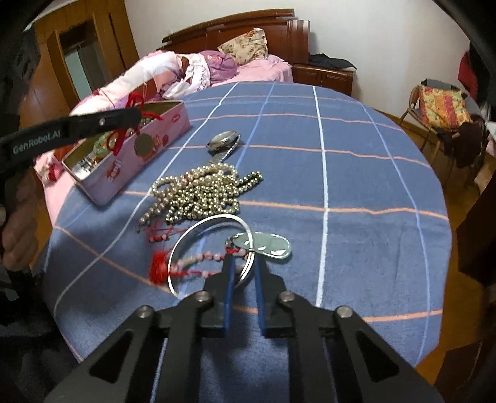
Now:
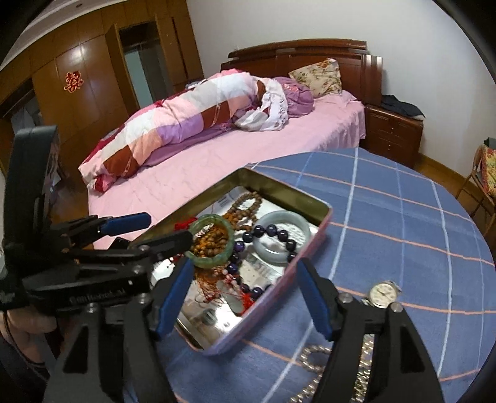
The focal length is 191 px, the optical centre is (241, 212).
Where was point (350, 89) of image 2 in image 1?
[277, 53]
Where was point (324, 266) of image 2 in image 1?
[184, 140]
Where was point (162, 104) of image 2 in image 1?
[98, 93]
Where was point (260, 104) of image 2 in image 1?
[184, 76]
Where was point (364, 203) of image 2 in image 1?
[229, 105]
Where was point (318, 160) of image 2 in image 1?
[202, 93]
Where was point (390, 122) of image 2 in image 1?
[318, 76]
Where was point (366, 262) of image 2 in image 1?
[218, 131]
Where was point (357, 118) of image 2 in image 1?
[282, 76]
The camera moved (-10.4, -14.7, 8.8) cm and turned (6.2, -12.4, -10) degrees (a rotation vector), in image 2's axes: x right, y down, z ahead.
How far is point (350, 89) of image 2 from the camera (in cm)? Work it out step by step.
Match in image 1: (277, 53)
Lens distortion: too large to triangulate
Depth ~ 119.2 cm
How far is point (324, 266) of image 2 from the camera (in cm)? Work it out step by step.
Match in image 1: (184, 140)
Lens distortion: too large to triangulate
Depth ~ 19.5 cm
